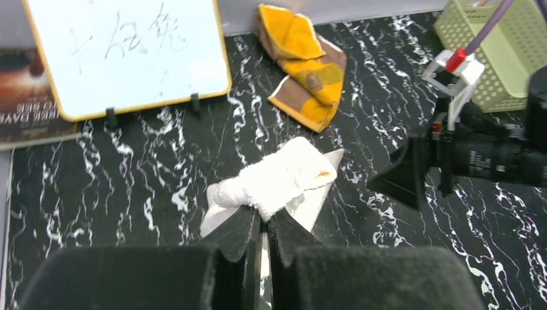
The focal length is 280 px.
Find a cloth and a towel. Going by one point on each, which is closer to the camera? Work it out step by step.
Cloth: pixel (295, 170), depth ≈ 12.0 cm
Towel: pixel (308, 57), depth ≈ 59.6 cm
Compare the depths: 12.0 < 59.6
Answer: cloth
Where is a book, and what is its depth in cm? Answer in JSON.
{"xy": [33, 125], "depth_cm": 47.9}
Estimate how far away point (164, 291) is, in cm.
3.1
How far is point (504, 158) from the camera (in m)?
0.269
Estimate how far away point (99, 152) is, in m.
0.484
